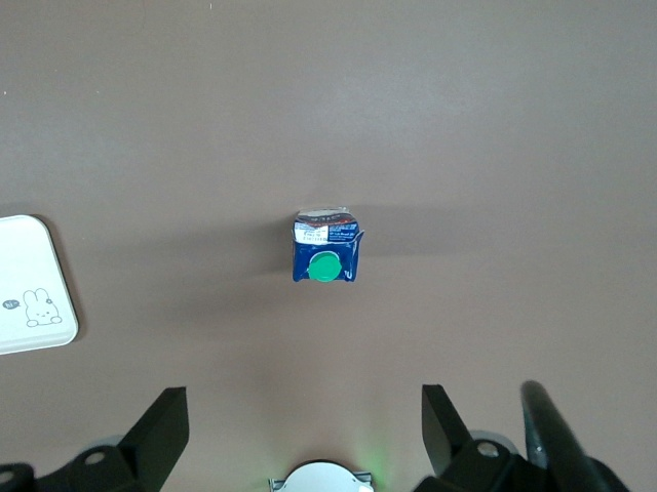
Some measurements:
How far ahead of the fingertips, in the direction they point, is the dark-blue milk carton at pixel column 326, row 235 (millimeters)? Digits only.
255
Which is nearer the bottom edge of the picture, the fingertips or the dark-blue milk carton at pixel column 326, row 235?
the fingertips
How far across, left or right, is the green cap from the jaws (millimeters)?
right: 7
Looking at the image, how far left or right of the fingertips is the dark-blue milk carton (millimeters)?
right: 9
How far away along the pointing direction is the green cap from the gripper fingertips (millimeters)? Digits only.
255
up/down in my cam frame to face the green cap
up
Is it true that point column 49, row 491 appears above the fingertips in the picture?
no
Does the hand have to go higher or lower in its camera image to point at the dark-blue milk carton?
up
